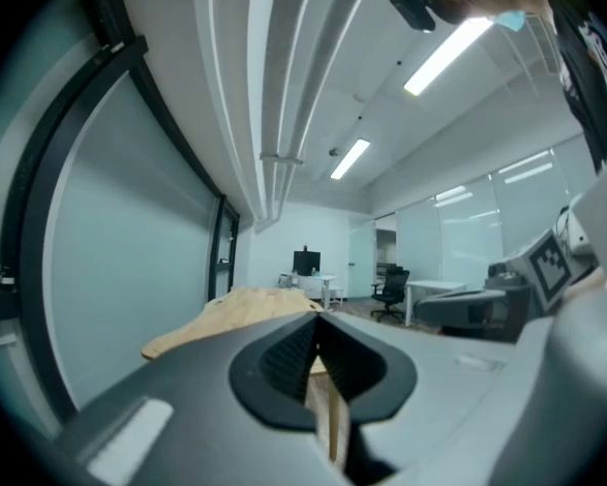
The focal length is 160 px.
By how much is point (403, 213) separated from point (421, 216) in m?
0.55

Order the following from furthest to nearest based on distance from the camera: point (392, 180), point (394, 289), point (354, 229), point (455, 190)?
point (354, 229) → point (392, 180) → point (394, 289) → point (455, 190)

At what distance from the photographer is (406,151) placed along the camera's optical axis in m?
2.78

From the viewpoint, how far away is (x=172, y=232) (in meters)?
0.98

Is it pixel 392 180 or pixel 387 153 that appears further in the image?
pixel 392 180

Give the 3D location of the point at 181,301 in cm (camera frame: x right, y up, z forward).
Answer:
(-105.3, -50.8, 113.4)

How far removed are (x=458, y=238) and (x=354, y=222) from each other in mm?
2783

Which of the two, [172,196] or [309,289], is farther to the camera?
[309,289]

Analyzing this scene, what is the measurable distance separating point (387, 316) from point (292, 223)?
10.178 ft

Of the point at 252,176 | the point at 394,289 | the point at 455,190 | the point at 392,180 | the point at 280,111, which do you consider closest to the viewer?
the point at 280,111

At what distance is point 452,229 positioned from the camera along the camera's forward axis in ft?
6.91

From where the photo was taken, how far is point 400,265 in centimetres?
334.1

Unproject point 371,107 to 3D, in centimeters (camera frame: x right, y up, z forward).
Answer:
(108.5, 223.2, 189.2)

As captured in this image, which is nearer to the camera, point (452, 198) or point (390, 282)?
point (452, 198)

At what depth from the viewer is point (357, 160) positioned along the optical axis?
3373 millimetres

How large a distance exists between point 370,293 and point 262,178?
4.13 m

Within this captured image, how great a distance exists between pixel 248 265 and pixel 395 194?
3823mm

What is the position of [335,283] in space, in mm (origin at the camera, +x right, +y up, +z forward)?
(852, -1105, 4069)

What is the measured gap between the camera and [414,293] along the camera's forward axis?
2.67 m

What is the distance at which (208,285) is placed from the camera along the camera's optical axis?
5.438 feet

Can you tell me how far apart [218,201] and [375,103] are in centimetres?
278.3

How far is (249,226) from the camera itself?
2.76 meters

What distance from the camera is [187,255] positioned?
4.071ft
